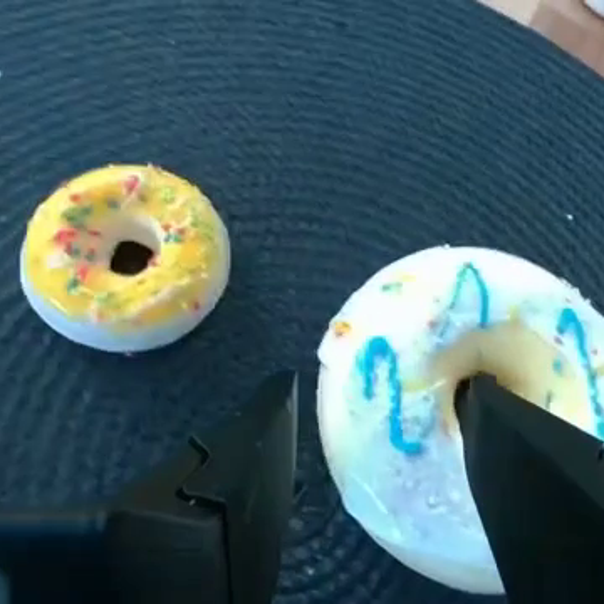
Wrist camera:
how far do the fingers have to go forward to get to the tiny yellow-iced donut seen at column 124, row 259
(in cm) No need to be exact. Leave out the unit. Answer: 4
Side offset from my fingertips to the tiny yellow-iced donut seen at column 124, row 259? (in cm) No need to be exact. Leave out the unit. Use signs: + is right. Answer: -7
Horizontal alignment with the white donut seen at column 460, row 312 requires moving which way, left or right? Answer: right
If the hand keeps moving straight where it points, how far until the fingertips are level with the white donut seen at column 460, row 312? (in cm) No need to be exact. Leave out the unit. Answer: 1
